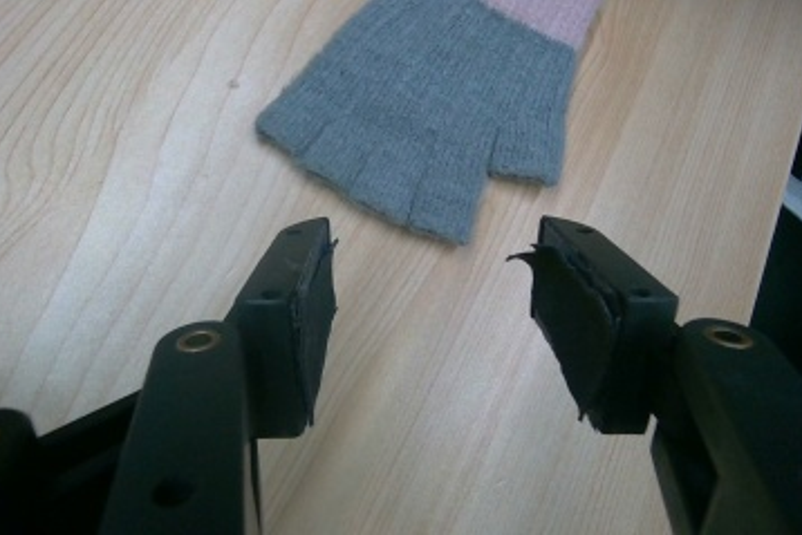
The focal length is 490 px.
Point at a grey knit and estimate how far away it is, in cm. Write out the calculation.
Pixel: (422, 108)
Opposite edges: (322, 52), (559, 174)
Apparent size = √((559 − 322)² + (174 − 52)²) = 267 px
Real size ≈ 11.1 cm
Depth = focal length × real size / apparent size = 490 × 11.1 / 267 = 20.4 cm
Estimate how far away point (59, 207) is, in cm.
16.9
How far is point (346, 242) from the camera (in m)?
0.183
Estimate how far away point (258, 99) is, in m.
0.192
